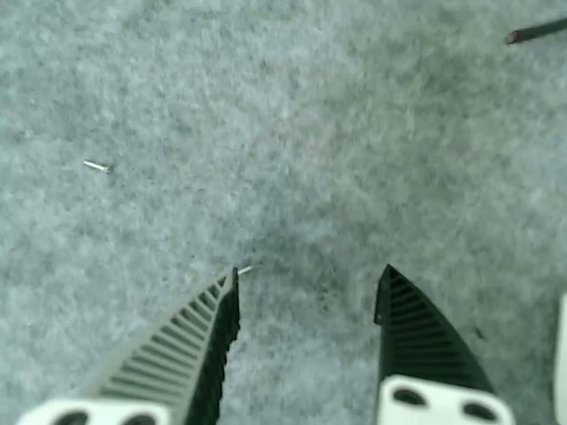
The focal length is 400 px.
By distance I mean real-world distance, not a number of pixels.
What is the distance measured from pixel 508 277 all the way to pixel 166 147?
0.383ft

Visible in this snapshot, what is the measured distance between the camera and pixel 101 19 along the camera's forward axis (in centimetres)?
11.7

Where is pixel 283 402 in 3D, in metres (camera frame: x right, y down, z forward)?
(0.000, 0.060, 0.128)

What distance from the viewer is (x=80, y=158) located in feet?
0.396

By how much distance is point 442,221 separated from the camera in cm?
12.7

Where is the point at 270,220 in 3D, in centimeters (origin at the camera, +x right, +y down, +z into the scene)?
(-0.3, 0.2, 12.4)

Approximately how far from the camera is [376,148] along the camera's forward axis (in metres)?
0.123

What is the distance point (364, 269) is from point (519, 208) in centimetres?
5.3

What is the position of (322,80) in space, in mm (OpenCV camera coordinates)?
(12, -40, 121)

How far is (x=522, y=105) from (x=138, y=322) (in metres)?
0.136

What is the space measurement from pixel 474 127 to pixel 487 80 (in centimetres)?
1.4

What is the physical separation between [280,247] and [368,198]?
3.1cm

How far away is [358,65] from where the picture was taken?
0.395 feet

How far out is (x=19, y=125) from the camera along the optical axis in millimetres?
119

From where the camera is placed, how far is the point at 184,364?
0.258ft

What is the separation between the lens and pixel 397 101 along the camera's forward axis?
0.400 feet

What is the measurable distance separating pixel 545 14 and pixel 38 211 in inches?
6.45

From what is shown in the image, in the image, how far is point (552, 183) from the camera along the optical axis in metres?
0.127
